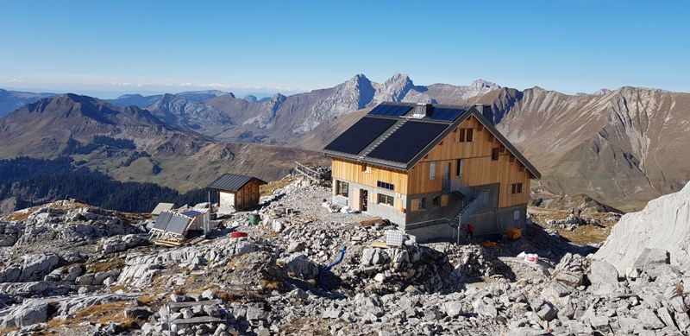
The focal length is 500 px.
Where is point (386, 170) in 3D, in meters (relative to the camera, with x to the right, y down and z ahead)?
(3.19, 0.20, 38.03)

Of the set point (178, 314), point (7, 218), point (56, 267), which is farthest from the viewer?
point (7, 218)

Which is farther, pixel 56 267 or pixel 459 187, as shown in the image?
pixel 459 187

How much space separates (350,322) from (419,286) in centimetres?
1187

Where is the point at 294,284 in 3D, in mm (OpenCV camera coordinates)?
(-2492, 5750, 24609)

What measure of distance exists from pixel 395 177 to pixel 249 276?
647 inches

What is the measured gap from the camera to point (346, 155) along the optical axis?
133 ft

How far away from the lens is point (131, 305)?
19.9 meters

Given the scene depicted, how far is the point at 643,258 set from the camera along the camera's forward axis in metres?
20.3

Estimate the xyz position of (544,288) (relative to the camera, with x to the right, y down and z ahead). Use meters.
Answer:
(8.32, 5.00, 20.77)

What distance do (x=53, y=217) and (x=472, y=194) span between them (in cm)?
3412

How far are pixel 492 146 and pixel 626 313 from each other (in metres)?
26.4

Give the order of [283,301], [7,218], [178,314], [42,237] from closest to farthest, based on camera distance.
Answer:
[178,314] < [283,301] < [42,237] < [7,218]

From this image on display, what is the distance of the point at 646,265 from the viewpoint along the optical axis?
19750 mm

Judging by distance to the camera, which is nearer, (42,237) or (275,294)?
(275,294)

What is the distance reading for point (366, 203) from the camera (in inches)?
1609

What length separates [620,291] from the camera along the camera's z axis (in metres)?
18.1

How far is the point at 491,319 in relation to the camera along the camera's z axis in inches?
717

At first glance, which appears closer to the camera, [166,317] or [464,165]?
[166,317]

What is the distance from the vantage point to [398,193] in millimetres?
37156

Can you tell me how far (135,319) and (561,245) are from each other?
4030cm

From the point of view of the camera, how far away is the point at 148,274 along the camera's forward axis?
2648 centimetres

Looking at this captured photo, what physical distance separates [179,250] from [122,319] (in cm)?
1177
